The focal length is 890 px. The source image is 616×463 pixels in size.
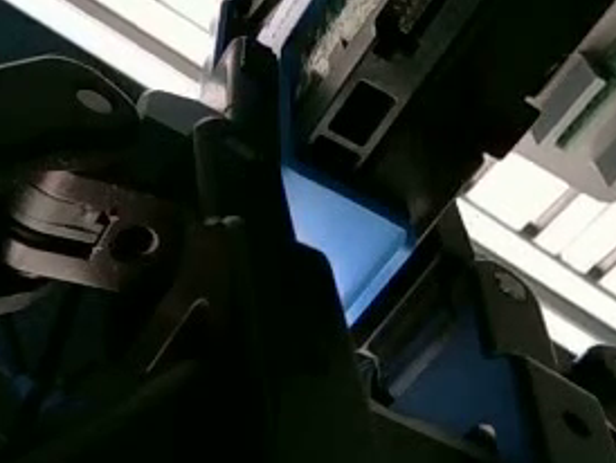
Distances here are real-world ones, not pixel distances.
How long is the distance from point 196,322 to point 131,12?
286 millimetres

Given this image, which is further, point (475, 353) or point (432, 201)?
point (432, 201)

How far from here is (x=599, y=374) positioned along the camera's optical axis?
124 millimetres

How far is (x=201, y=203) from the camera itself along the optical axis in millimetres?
107

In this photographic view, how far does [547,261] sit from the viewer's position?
422 mm

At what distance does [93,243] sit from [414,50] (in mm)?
53

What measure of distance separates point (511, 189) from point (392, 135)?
0.912 feet

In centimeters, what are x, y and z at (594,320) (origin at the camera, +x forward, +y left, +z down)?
(44.0, -13.7, 4.2)

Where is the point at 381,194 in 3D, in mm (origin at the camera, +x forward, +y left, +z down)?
(138, -11, -6)

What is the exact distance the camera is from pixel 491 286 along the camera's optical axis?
128mm

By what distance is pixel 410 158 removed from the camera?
0.444 ft

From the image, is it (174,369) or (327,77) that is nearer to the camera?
(174,369)

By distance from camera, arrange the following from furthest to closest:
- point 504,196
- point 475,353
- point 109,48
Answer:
point 504,196
point 109,48
point 475,353

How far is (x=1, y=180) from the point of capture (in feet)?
0.308

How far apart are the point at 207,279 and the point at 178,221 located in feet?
0.060

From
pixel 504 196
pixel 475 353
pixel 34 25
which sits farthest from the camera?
pixel 34 25

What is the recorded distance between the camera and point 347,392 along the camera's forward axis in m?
0.084

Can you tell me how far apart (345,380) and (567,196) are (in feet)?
1.107

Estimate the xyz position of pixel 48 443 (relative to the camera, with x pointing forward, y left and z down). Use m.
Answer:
(0.072, 0.021, 0.017)

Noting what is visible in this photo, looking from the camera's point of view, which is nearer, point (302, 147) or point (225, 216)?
point (225, 216)

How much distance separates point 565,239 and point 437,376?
12.14 inches

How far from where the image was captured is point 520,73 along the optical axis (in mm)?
128

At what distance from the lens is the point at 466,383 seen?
0.114m
